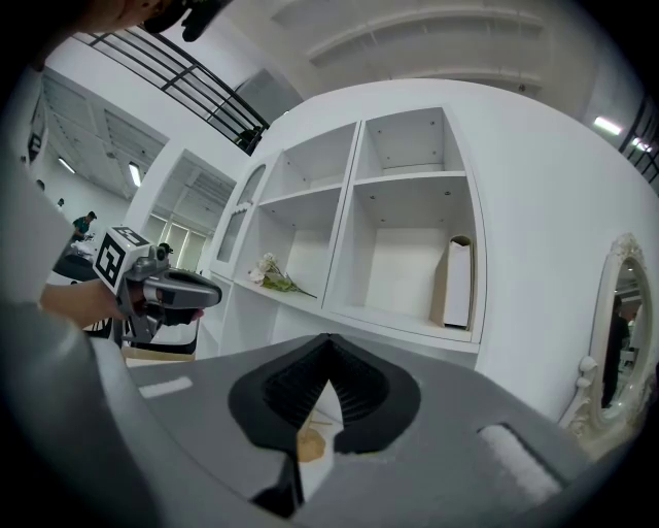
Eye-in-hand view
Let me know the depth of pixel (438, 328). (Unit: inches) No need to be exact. 8 inches
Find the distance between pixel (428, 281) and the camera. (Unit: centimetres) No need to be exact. 42 centimetres
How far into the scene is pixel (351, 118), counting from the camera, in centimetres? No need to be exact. 81 centimetres
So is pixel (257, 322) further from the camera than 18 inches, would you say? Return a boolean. true
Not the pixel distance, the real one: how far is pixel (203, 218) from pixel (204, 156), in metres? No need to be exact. 2.55 metres
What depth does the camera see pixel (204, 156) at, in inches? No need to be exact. 50 inches
